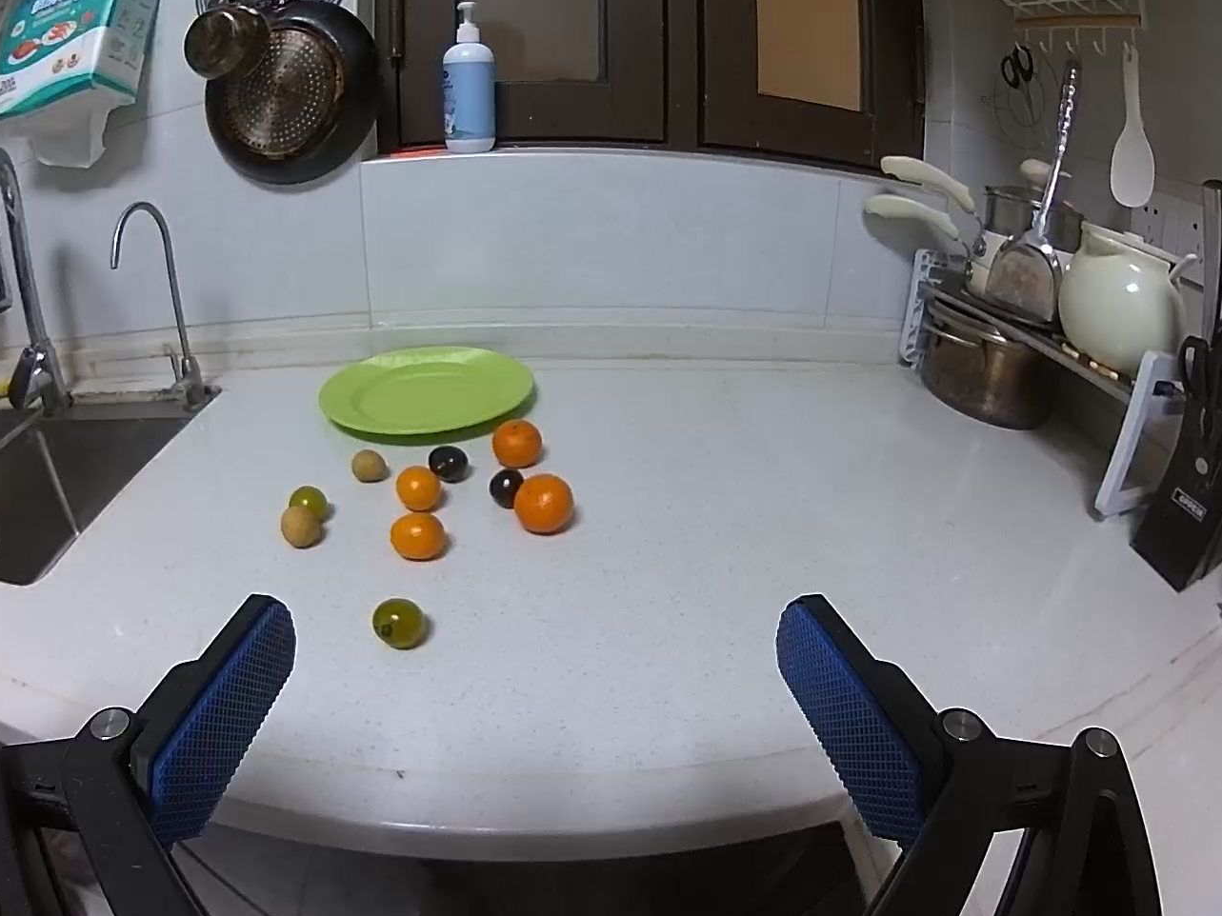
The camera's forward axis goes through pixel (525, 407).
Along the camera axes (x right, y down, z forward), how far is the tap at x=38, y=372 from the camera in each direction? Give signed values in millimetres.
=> (-684, -70, 589)
